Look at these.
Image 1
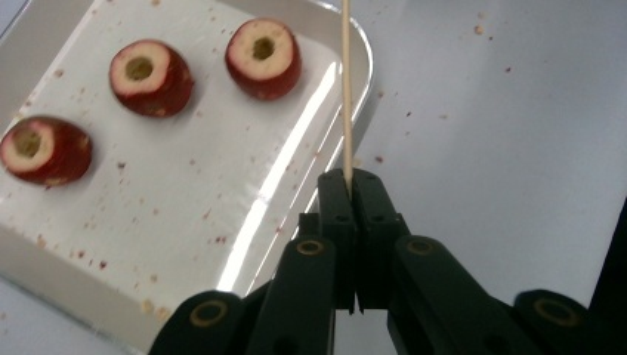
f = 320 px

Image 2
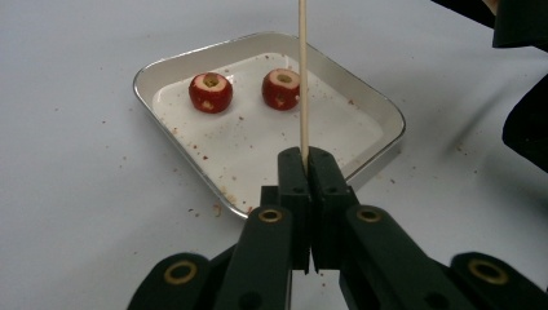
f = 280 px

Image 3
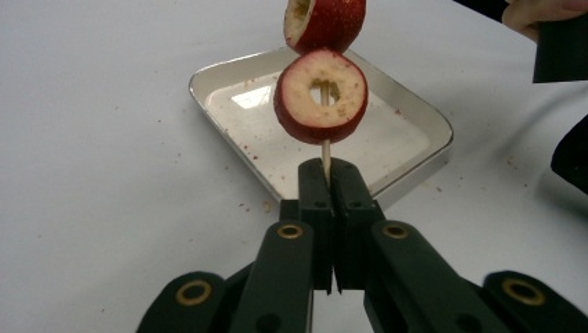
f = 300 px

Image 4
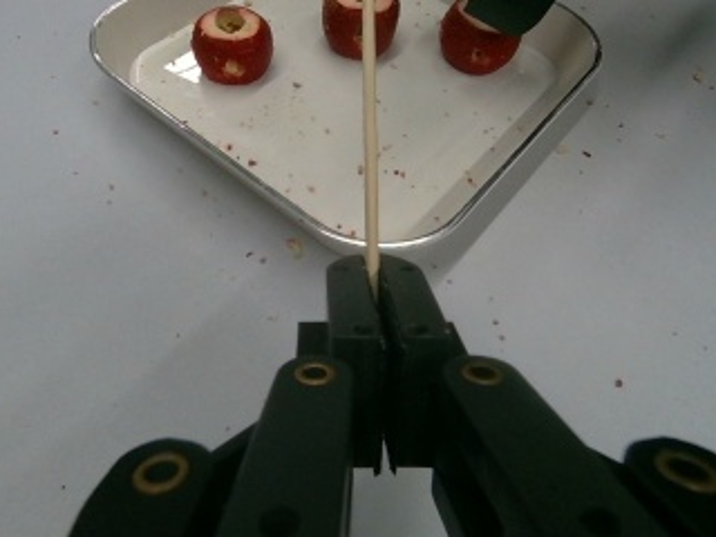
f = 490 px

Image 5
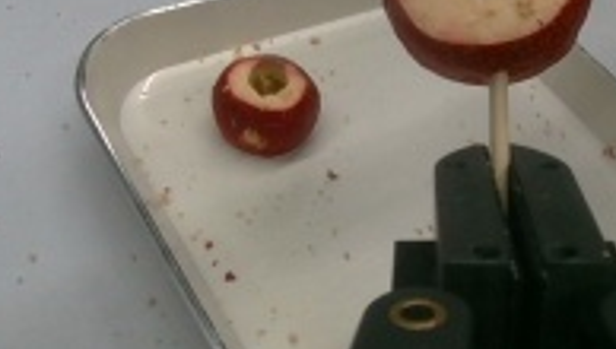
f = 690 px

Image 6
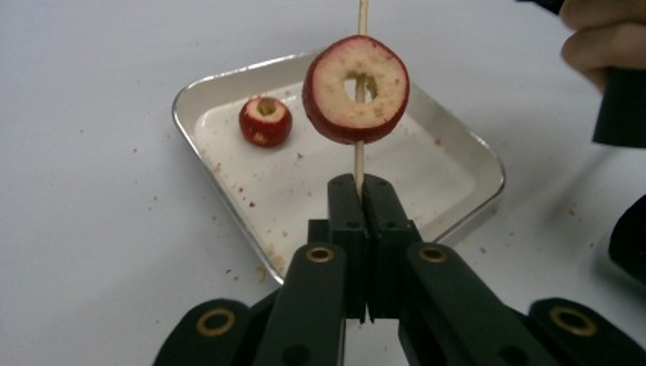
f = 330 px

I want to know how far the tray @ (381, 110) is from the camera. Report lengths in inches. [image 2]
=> Roughly 8.5 inches from the viewpoint.
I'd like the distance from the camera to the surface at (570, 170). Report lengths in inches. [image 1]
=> Depth: 5.2 inches.
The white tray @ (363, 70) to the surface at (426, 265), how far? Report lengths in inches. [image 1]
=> 3.7 inches or so.
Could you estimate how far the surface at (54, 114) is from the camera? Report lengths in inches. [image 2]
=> The surface at (54, 114) sits about 7.0 inches away.
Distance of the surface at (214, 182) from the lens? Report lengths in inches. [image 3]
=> That's 7.0 inches.
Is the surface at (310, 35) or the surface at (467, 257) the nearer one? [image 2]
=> The nearer one is the surface at (467, 257).
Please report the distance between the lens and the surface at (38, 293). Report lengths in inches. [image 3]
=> Roughly 5.0 inches.
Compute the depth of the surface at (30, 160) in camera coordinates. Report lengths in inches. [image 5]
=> Its depth is about 7.8 inches.
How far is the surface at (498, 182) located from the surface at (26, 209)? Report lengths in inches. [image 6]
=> My estimate is 9.2 inches.
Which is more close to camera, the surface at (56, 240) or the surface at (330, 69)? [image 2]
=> The surface at (56, 240) is closer.
